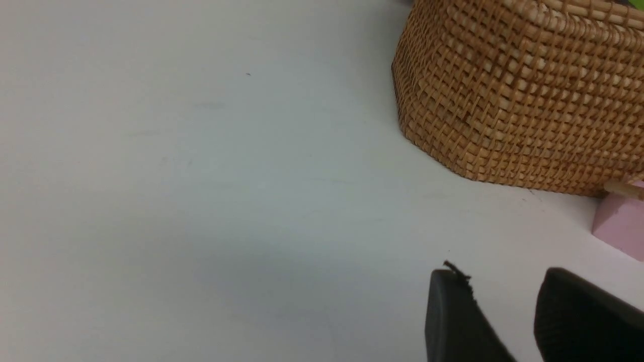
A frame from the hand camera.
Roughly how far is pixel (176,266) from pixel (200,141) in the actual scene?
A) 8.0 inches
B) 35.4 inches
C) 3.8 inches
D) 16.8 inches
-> C
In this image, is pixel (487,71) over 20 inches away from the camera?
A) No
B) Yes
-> A
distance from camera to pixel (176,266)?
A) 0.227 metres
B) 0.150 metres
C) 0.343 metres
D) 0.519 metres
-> A
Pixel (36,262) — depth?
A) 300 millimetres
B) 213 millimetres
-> B
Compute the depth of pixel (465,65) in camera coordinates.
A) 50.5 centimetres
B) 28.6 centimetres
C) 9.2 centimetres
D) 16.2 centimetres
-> B
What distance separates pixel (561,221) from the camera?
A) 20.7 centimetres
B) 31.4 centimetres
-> B
